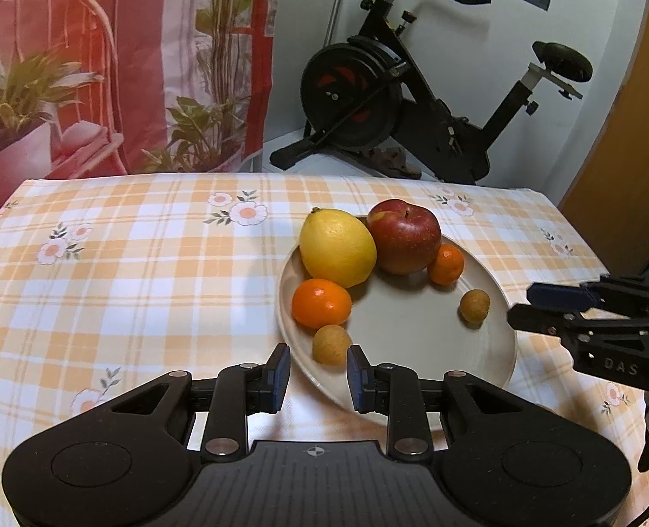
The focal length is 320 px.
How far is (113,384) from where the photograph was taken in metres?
0.173

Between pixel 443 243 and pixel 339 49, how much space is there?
1.121 meters

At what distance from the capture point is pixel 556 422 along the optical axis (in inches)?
2.21

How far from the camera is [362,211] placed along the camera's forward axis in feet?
1.135

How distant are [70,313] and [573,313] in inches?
14.33

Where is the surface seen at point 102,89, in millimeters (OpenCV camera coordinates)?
(-374, -303, 390)

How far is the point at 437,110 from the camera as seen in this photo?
87.1cm

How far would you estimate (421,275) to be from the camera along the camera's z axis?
0.929 ft

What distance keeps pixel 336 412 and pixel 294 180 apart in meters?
0.266

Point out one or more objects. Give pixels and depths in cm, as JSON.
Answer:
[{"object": "yellow lemon", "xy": [338, 247], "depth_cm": 22.5}, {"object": "red apple", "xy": [405, 237], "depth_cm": 24.0}, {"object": "beige plate", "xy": [409, 329], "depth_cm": 24.3}, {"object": "exercise bike", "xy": [409, 106], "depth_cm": 107.6}]

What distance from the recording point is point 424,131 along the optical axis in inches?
43.06

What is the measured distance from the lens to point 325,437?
0.180 metres

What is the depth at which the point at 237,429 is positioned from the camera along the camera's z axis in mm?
66

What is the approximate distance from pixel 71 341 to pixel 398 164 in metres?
1.383

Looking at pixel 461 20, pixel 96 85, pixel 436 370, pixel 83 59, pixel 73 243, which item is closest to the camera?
pixel 436 370

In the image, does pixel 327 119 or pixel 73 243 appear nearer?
pixel 73 243

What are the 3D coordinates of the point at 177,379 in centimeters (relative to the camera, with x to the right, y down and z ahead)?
(-4.6, 3.6, 8.8)
